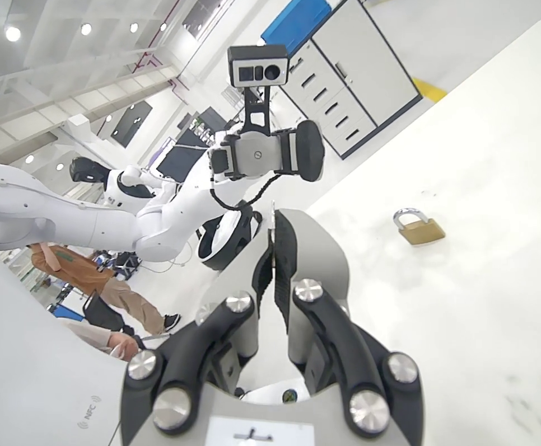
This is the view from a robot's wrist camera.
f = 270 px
Point column 397, row 141 is more remote from the camera than the lock at column 418, row 228 by 207 millimetres.
Point column 139, row 62 is more remote from the camera than point column 513, row 375 by 5342 millimetres.
Point column 85, row 0 is more remote from the camera than point column 456, row 127 by 3099 millimetres.
Point column 224, row 4 is more remote from the camera than point column 426, row 195 by 4829 millimetres.
In the real scene, point column 513, row 375 and the lock at column 418, row 228 are separated by 175 millimetres, point to point.
The direct distance between point column 85, row 0 and point column 139, row 62 works out to 2034 millimetres.
The actual distance between point column 397, row 141 and point column 426, row 195 is close to 191 millimetres.
